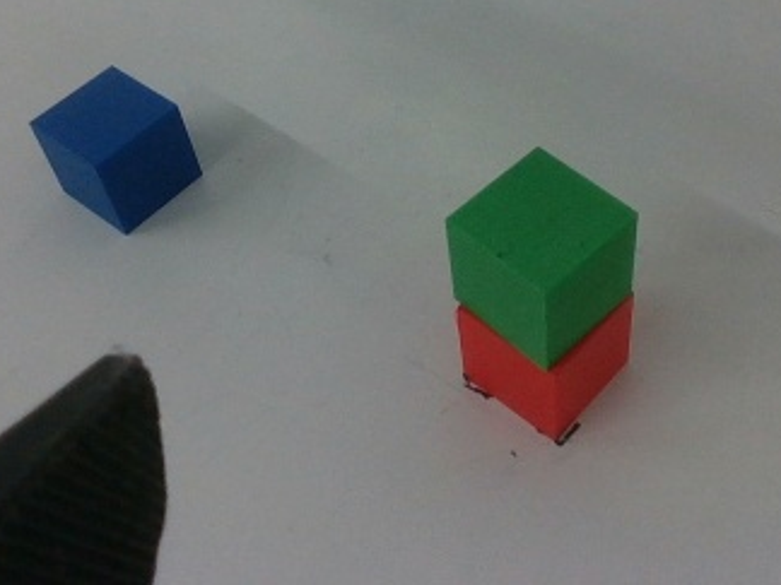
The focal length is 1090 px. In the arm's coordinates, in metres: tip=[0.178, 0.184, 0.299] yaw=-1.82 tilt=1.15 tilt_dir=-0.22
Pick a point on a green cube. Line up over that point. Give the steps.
Green cube: pixel (541, 234)
Going straight down, the gripper lands: below the image
Error right in the image ≈ 0.019 m
Error up in the image ≈ 0.192 m
Image right, in the arm's axes = (cos(yaw), sin(yaw)) = (cos(-1.82), sin(-1.82)) = (-0.247, -0.969)
Image up, in the arm's axes = (-sin(yaw), cos(yaw)) = (0.969, -0.247)
Move = error right × image right + error up × image up = 0.019 × (-0.247, -0.969) + 0.192 × (0.969, -0.247) = (0.181, -0.066) m
Goal = tip + move = (0.178, 0.184) + (0.181, -0.066) = (0.359, 0.118) m
Distance to move = √(0.181² + (-0.066)²) = 0.193 m
Already lined up (within 0.02 m)? 0.193 ≥ 0.02, so no
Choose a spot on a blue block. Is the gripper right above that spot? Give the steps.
Blue block: pixel (112, 136)
Going straight down, the gripper lands: below the image
Error right in the image ≈ -0.174 m
Error up in the image ≈ 0.309 m
Image right, in the arm's axes = (cos(yaw), sin(yaw)) = (cos(-1.82), sin(-1.82)) = (-0.247, -0.969)
Image up, in the arm's axes = (-sin(yaw), cos(yaw)) = (0.969, -0.247)
Move = error right × image right + error up × image up = -0.174 × (-0.247, -0.969) + 0.309 × (0.969, -0.247) = (0.342, 0.092) m
Goal = tip + move = (0.178, 0.184) + (0.342, 0.092) = (0.520, 0.276) m
Distance to move = √(0.342² + 0.092²) = 0.354 m
Lined up (within 0.02 m)? 0.354 ≥ 0.02, so no
